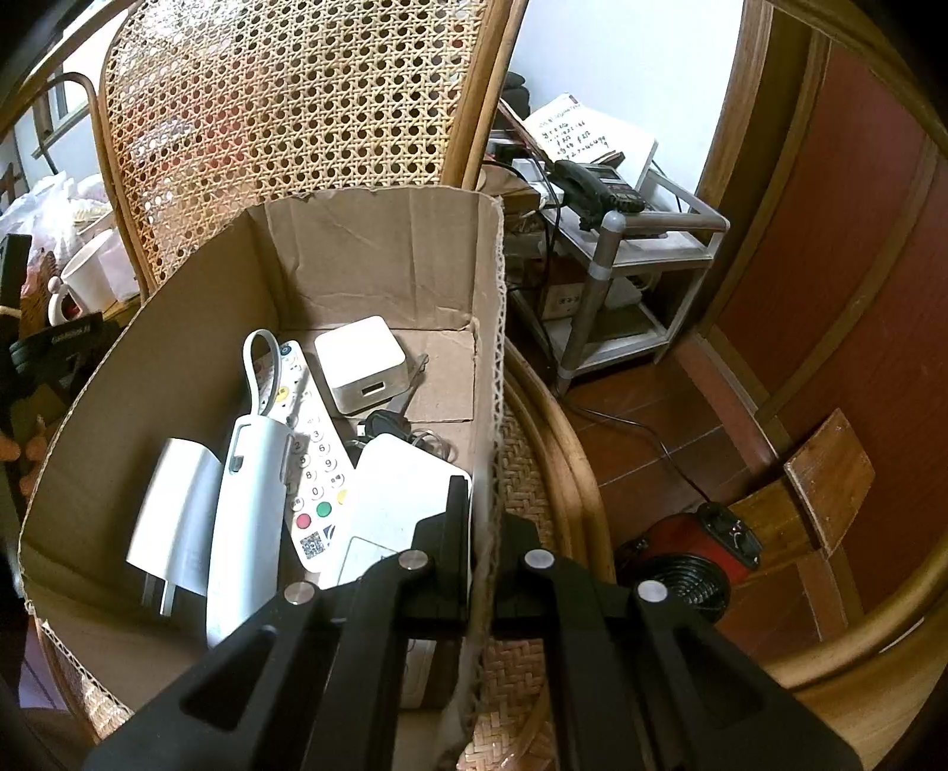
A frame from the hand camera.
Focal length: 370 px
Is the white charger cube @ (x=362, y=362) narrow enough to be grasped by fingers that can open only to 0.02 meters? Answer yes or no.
no

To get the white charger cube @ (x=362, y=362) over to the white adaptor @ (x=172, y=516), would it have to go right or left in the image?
left

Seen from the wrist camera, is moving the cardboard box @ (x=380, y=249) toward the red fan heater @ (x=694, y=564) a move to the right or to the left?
right

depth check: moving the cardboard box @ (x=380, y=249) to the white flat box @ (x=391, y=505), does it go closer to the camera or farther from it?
closer

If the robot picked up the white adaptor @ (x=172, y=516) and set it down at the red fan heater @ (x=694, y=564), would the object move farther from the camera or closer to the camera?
farther

